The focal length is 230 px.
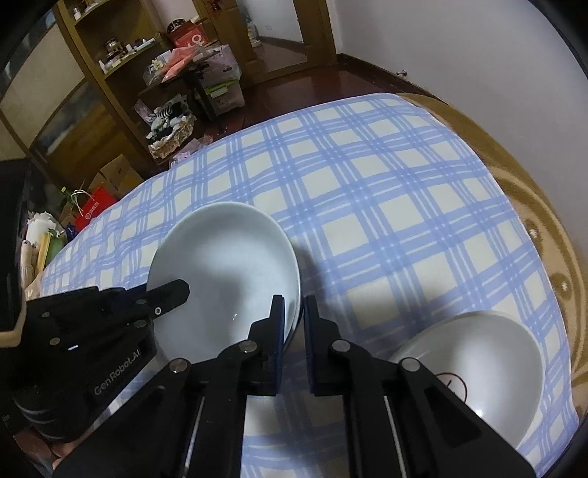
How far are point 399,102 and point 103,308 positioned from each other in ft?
1.325

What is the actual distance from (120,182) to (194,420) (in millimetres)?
1212

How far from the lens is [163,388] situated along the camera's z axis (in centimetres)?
5.2

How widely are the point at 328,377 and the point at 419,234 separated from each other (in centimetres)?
13.4

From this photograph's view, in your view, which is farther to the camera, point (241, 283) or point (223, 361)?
point (241, 283)

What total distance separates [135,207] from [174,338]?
23.3cm

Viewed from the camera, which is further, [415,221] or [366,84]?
[366,84]

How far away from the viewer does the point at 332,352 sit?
0.245ft

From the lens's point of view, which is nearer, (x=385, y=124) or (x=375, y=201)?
(x=375, y=201)

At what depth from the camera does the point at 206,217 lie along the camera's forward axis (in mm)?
155

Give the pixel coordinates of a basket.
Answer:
[172, 138]

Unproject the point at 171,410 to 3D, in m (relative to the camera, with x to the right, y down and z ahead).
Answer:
(-0.034, 0.047, 0.044)

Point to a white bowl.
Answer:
(474, 367)

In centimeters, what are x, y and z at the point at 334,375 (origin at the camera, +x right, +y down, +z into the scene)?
(1.4, 4.5, 6.8)

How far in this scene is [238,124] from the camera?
112.8 centimetres

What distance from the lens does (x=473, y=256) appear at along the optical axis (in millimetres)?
136

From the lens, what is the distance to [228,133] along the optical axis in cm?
109.4

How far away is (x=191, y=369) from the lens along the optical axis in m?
0.065

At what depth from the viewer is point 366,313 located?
5.56 inches
